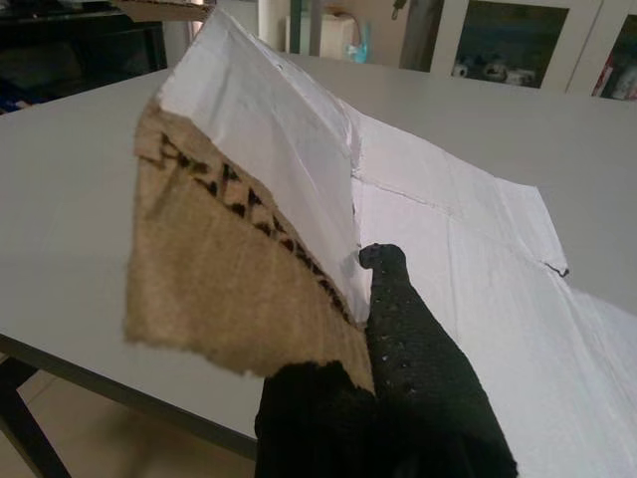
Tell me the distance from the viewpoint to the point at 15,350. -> 17.7 cm
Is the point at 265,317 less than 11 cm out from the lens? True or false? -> True
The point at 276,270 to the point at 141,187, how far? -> 2.4 cm
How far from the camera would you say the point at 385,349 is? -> 6.4 cm
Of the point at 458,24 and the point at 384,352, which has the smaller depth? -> The point at 384,352
